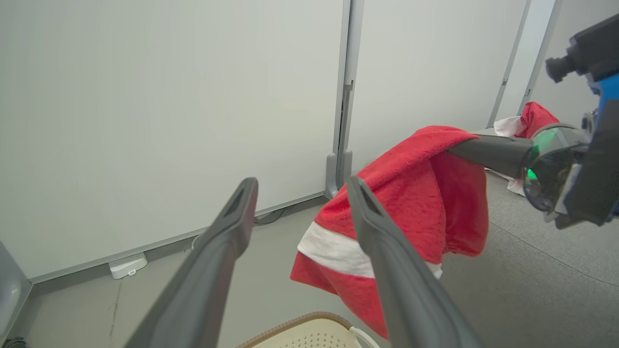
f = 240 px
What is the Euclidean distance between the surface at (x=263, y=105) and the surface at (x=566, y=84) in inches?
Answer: Roughly 53.8 in.
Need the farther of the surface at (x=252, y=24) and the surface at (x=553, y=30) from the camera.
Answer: The surface at (x=553, y=30).
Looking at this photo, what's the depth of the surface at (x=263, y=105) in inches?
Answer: Roughly 27.1 in.
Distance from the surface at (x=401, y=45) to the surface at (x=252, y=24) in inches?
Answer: Roughly 21.5 in.
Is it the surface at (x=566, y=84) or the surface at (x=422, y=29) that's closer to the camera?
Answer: The surface at (x=422, y=29).
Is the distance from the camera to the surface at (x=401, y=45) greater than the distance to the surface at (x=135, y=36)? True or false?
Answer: True.
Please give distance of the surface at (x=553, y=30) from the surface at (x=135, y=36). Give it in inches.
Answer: Roughly 64.2 in.
